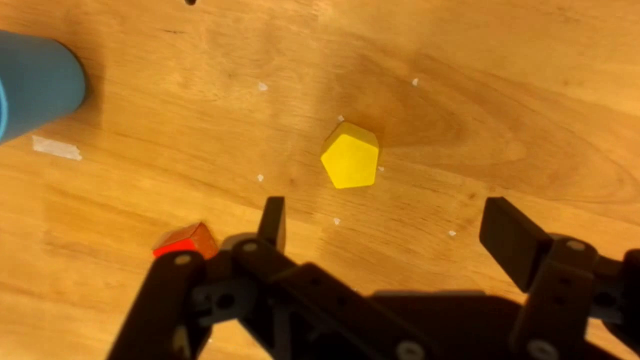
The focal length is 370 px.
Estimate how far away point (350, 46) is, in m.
0.252
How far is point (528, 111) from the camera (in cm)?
25.7
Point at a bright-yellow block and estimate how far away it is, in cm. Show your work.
Location: (350, 149)
Opposite edges: (322, 152), (377, 159)
Apparent size = √((377 − 322)² + (159 − 152)²) = 55 px
Real size ≈ 3.6 cm
Depth = focal length × real size ÷ apparent size = 370 × 3.6 ÷ 55 = 24.2 cm
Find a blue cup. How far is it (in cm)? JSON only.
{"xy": [41, 70], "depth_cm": 23.0}
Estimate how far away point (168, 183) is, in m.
0.302
